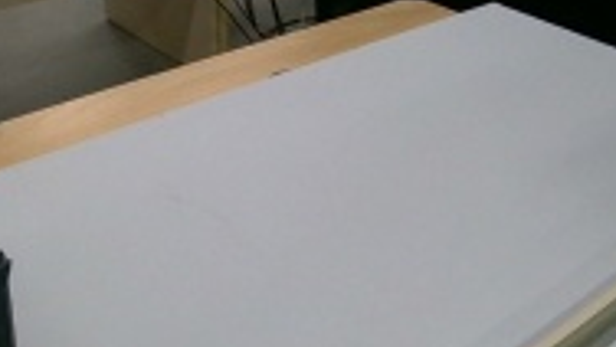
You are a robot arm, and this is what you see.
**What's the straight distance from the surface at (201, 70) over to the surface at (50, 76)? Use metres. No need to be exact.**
Looks like 1.39 metres.

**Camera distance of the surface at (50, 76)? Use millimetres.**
It's roughly 1876 millimetres from the lens.

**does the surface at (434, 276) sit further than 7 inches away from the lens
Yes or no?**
yes

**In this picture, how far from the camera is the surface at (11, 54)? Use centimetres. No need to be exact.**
The surface at (11, 54) sits about 198 centimetres away.

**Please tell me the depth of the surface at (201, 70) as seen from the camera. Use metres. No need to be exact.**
It's about 0.63 metres away.

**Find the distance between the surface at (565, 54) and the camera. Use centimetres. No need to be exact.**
65 centimetres, roughly.

